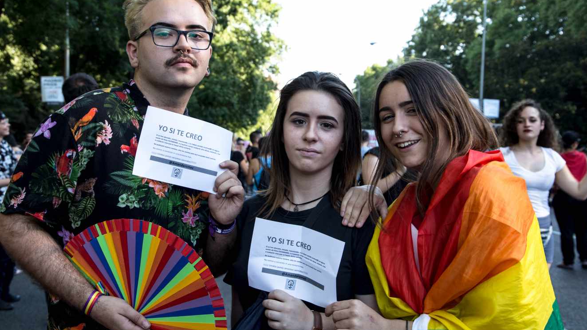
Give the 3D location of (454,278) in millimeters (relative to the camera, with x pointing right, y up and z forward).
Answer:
(495, -349, 1481)

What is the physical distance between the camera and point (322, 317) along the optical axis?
1812 mm

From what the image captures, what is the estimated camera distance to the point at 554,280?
21.2 ft

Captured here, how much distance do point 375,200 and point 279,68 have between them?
20754mm

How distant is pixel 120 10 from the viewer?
1421 cm

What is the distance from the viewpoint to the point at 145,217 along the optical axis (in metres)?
1.75

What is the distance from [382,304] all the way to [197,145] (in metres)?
0.92

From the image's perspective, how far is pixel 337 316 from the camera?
1.65 metres

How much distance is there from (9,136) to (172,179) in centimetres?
1021

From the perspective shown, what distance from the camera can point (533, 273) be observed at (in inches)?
57.6

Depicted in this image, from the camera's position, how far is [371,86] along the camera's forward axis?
2225mm

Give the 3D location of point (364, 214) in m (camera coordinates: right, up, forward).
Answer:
(0.28, -0.20, 1.90)

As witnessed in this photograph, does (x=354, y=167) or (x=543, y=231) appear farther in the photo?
(x=543, y=231)

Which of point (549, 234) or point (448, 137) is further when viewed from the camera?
point (549, 234)

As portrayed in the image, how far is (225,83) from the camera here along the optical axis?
1755cm

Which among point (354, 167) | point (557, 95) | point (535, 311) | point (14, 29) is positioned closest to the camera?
point (535, 311)

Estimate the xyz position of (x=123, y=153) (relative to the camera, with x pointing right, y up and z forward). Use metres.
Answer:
(-0.63, 0.04, 1.78)

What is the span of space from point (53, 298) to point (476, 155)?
1574 mm

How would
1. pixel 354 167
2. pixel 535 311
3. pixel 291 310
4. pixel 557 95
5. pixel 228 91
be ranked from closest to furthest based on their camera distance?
1. pixel 535 311
2. pixel 291 310
3. pixel 354 167
4. pixel 228 91
5. pixel 557 95

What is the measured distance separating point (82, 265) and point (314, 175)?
987 millimetres

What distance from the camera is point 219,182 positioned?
1.89m

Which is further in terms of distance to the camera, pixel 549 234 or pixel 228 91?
pixel 228 91

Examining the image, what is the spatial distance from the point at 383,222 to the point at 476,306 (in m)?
0.47
